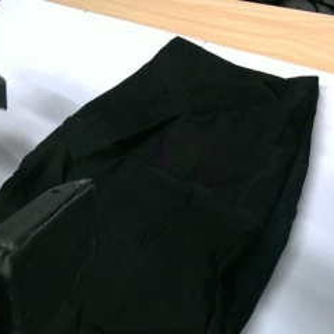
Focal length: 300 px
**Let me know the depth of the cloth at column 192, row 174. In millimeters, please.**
191 millimeters

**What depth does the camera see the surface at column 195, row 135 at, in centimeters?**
20.0 centimeters

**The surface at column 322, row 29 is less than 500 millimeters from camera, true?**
yes

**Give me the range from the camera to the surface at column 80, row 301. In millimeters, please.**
182 millimeters

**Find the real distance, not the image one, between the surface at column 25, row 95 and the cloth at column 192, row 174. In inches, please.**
9.3 inches

